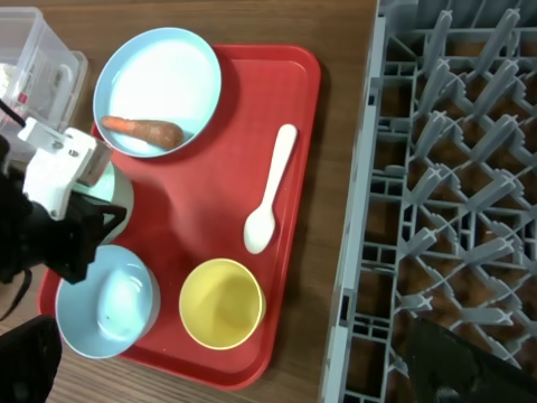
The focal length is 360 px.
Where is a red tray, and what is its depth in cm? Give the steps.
Location: (199, 186)
Edges: (171, 373), (229, 45)
Size in the image = √((229 - 171)² + (373 - 45)²) = 333 px
Physical size ≈ 40.9 cm
Distance from the camera = focal length × physical size / size in the image = 360 × 40.9 / 333 = 44.2 cm
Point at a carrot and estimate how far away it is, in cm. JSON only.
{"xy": [158, 132], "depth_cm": 44.5}
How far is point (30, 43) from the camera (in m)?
0.461
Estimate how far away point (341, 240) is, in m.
0.382
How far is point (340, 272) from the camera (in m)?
0.323
